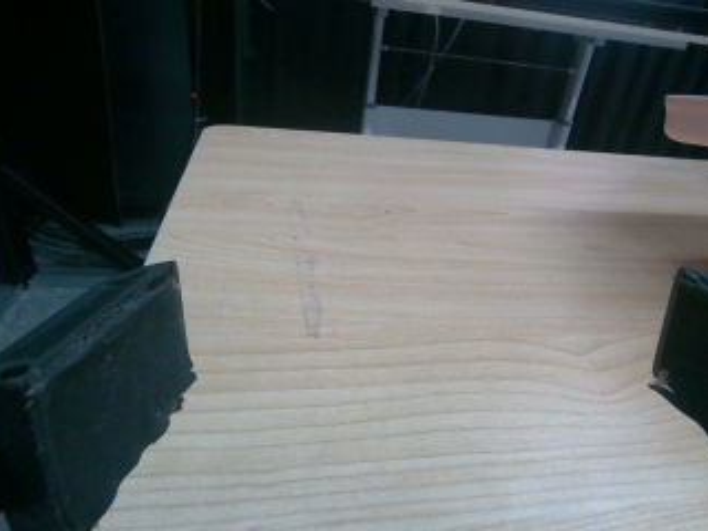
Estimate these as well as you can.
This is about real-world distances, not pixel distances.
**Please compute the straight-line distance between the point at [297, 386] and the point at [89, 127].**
Approx. 136.8 centimetres.

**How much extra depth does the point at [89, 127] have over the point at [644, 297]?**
Approx. 99.6 centimetres.

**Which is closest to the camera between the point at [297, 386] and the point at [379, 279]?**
The point at [297, 386].

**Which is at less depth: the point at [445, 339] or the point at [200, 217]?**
The point at [445, 339].

